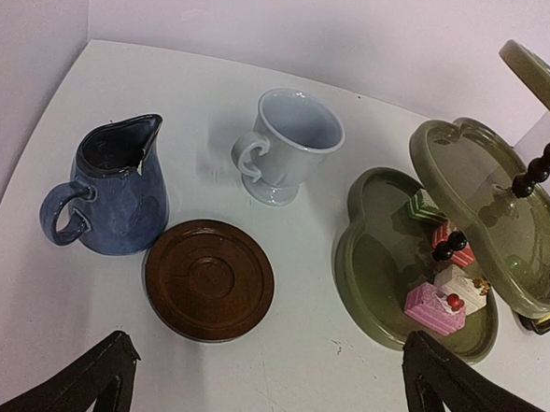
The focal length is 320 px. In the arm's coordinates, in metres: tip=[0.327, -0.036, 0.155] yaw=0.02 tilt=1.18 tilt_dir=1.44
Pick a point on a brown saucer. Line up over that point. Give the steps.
Brown saucer: at (208, 272)
Spot straight below the gripper: (201, 388)
Error right in the image ≈ -0.004 m
Error up in the image ≈ 0.096 m
Image right, in the arm's axes = (cos(yaw), sin(yaw)) = (cos(0.02), sin(0.02)) = (1.000, 0.020)
Image up, in the arm's axes = (-sin(yaw), cos(yaw)) = (-0.020, 1.000)
Move = error right · image right + error up · image up = -0.004 · (1.000, 0.020) + 0.096 · (-0.020, 1.000) = (-0.006, 0.096) m
Goal = tip + move = (0.327, -0.036) + (-0.006, 0.096) = (0.321, 0.060) m
Length of the move = √((-0.006)² + 0.096²) = 0.096 m
Lined up already (within 0.02 m)? 0.096 ≥ 0.02, so no
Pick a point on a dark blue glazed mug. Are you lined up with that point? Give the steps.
Dark blue glazed mug: at (115, 191)
Spot straight below the gripper: (201, 388)
Error right in the image ≈ -0.086 m
Error up in the image ≈ 0.112 m
Image right, in the arm's axes = (cos(yaw), sin(yaw)) = (cos(0.02), sin(0.02)) = (1.000, 0.020)
Image up, in the arm's axes = (-sin(yaw), cos(yaw)) = (-0.020, 1.000)
Move = error right · image right + error up · image up = -0.086 · (1.000, 0.020) + 0.112 · (-0.020, 1.000) = (-0.088, 0.110) m
Goal = tip + move = (0.327, -0.036) + (-0.088, 0.110) = (0.239, 0.074) m
Length of the move = √((-0.088)² + 0.110²) = 0.141 m
Lined up (within 0.02 m)? 0.141 ≥ 0.02, so no
